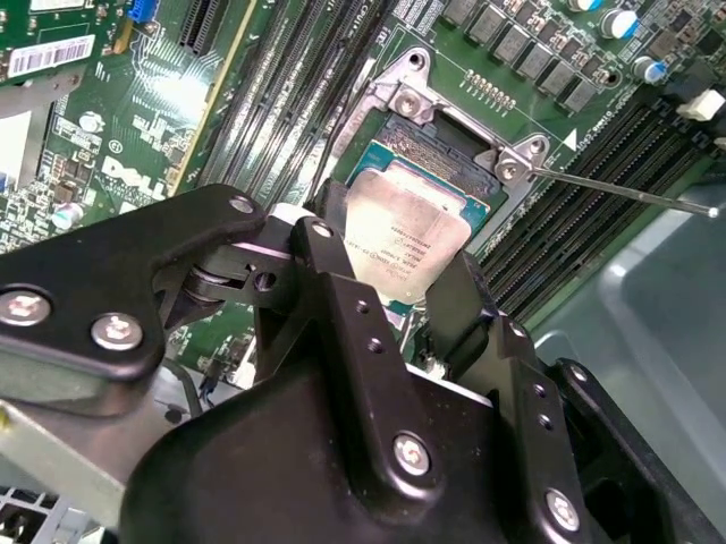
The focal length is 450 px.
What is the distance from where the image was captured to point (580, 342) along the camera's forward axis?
19.4 cm

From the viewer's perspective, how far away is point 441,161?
17.3cm

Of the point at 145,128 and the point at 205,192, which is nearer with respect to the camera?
the point at 205,192

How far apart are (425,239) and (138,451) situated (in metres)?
0.111

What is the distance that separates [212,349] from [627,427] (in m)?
0.191

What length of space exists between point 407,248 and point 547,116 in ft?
0.237

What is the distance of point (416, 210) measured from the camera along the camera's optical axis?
14.7 cm

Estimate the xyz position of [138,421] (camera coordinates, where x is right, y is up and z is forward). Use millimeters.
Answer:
(-33, -22, 65)

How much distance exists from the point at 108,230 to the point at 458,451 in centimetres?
7.4

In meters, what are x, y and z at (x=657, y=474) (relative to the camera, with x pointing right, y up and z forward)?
(0.062, -0.043, 0.092)

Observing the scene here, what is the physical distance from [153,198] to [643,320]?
20.4cm

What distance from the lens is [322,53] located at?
15.4 cm

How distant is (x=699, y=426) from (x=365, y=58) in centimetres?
16.0

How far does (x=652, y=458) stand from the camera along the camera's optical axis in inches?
3.84

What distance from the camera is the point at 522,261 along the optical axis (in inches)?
7.64

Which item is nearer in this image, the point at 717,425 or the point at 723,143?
the point at 717,425

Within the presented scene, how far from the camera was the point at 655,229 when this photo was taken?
0.610 ft

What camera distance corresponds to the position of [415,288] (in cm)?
16.4

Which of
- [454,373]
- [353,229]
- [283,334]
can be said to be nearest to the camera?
[283,334]

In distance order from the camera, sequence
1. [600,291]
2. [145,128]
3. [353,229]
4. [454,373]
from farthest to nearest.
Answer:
[600,291] → [145,128] → [353,229] → [454,373]

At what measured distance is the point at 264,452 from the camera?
0.203 feet

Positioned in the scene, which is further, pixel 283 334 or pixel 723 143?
pixel 723 143

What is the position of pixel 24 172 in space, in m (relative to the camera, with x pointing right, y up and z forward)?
(-0.135, 0.038, 0.177)
